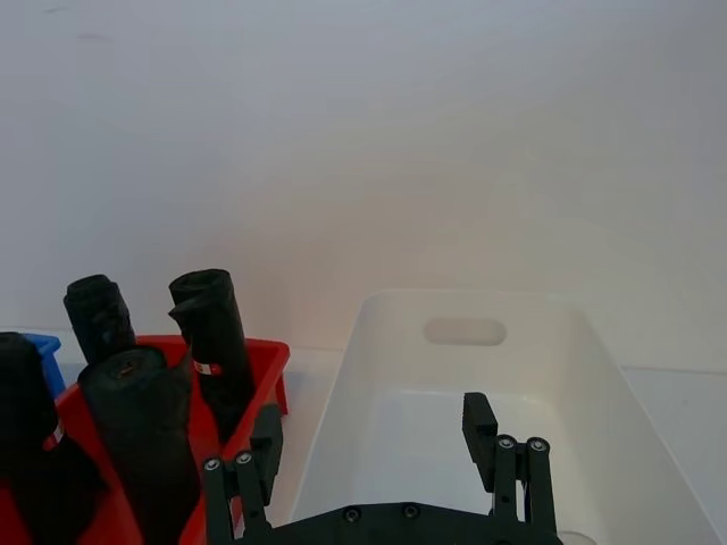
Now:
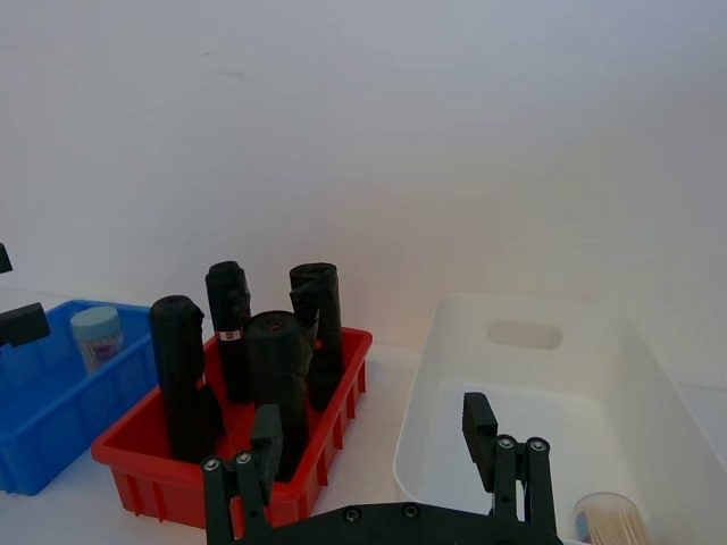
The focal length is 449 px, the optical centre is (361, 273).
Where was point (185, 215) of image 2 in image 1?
[61, 216]
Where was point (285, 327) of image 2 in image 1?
[141, 370]
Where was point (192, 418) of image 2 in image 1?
[47, 487]
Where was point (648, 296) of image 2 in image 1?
[595, 276]
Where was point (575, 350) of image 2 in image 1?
[520, 344]
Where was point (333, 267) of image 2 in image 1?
[225, 273]
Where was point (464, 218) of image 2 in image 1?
[387, 201]
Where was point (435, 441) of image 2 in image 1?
[367, 469]
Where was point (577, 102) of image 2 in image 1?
[506, 56]
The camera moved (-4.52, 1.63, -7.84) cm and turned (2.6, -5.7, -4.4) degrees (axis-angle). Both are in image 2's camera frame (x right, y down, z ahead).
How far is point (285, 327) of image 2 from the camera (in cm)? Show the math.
Match in image 1: (141, 370)
Lens distortion: small
Without the rotation = (141, 370) rotated by (-2.6, 5.7, 4.4) degrees = (185, 372)
Disparity in x = 185 - 285 = -100 px
Pixels from centre = 185 - 361 = -176 px
Depth = (focal length · move right - pixels from centre · move ahead) / disparity = (449 · (-4.52) - (-176) · (-7.84)) / (-100) = (-2029.48 - 1379.84) / (-100) = -3409.32 / (-100) = 34.1 cm
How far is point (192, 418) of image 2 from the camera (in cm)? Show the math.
Match in image 1: (47, 487)
Lens distortion: small
Without the rotation = (47, 487) rotated by (-2.6, 5.7, 4.4) degrees = (89, 476)
Disparity in x = 89 - 192 = -103 px
Pixels from centre = 89 - 361 = -272 px
Depth = (focal length · move right - pixels from centre · move ahead) / disparity = (449 · (-4.52) - (-272) · (-7.84)) / (-103) = (-2029.48 - 2132.48) / (-103) = -4161.96 / (-103) = 40.4 cm
